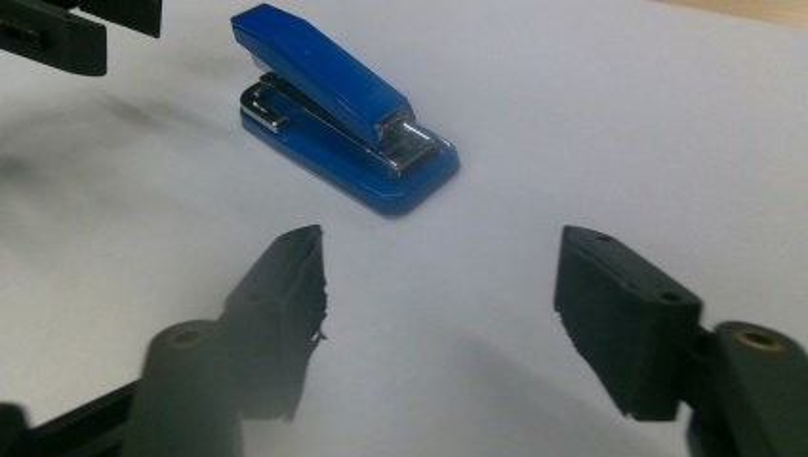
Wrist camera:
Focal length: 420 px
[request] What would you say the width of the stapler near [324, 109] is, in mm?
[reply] 60 millimeters
